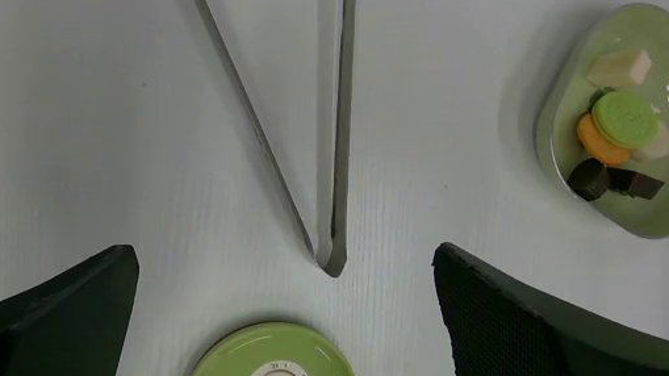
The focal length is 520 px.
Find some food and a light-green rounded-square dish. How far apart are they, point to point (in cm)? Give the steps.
Food: at (626, 69), depth ≈ 34.5 cm
Light-green rounded-square dish: at (645, 26), depth ≈ 35.4 cm
Gap across the image ≈ 3.8 cm
Depth gap = 35.4 - 34.5 = 0.9 cm
Total distance = √(gap across the image² + depth gap²) = √(3.8² + 0.9²) = 3.9 cm
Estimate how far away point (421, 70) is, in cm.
34.4
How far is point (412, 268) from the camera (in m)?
0.351
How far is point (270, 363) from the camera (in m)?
0.322
